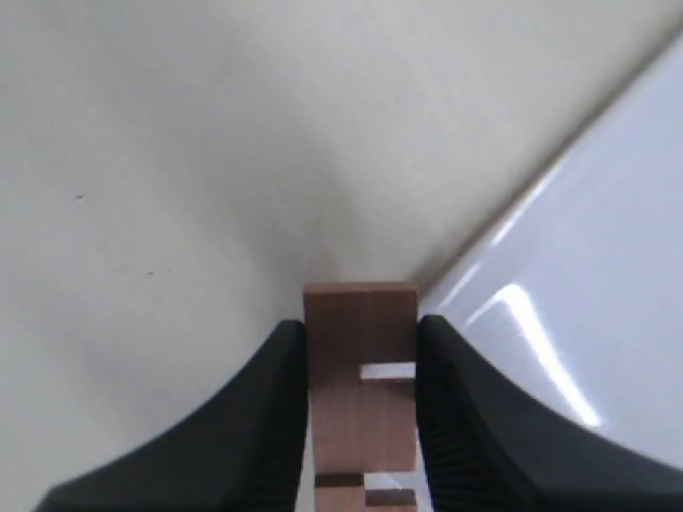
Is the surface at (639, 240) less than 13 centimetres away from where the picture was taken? No.
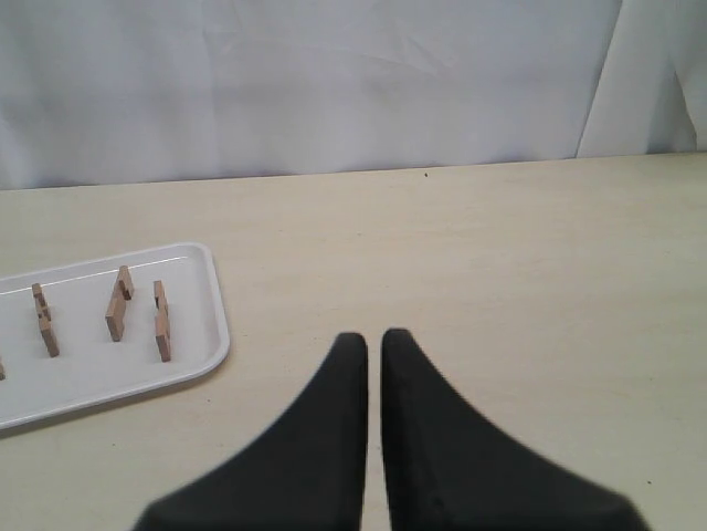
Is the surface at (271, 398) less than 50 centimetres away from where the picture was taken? Yes.
